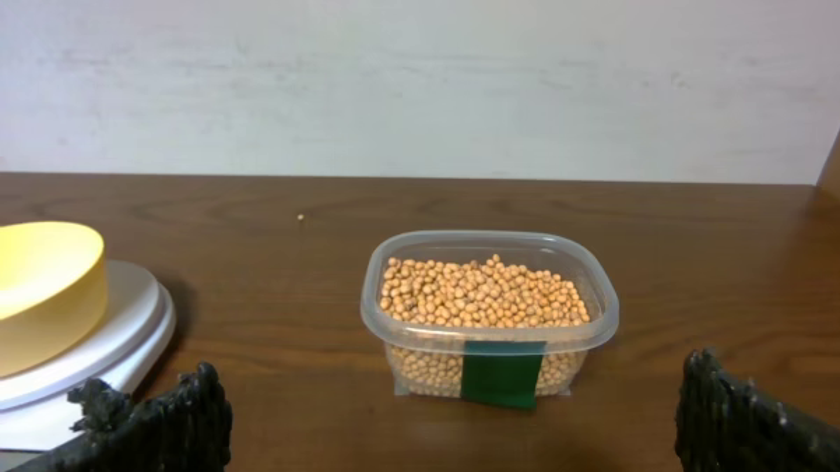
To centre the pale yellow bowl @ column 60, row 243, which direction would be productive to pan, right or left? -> left
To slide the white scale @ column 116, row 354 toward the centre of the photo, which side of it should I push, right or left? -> left
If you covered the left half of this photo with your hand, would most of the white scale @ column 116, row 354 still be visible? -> no
